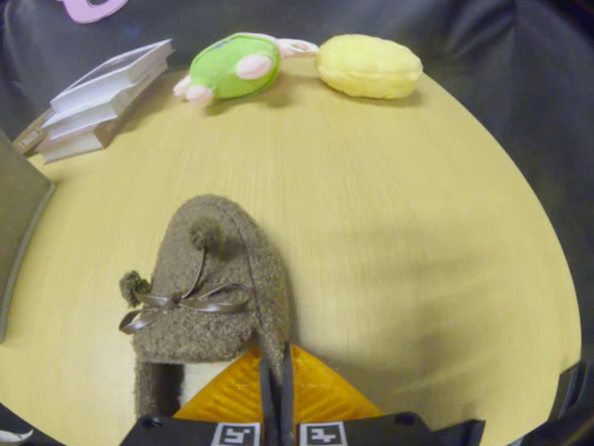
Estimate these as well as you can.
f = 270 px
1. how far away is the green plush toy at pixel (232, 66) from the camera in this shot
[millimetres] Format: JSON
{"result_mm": 302}
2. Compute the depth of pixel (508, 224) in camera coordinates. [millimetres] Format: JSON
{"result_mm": 237}
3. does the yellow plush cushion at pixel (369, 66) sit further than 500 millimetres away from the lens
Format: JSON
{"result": false}
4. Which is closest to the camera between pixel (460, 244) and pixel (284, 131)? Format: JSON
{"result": "pixel (460, 244)"}
